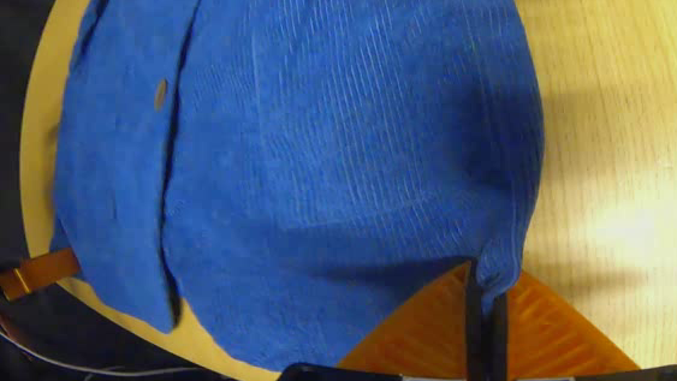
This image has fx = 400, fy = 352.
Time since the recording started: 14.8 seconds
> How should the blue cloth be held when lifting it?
Pinch a fold firmly and lift slowly.
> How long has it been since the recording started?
It has been 14.8 seconds since the recording started.
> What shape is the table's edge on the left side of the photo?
The table's edge is curved, like part of a circle.
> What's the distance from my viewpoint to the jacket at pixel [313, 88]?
17.8 cm.
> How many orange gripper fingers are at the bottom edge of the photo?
There are two orange gripper fingers at the bottom edge.
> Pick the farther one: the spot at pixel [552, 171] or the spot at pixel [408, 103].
The spot at pixel [408, 103].
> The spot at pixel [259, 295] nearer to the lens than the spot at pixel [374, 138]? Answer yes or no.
No.
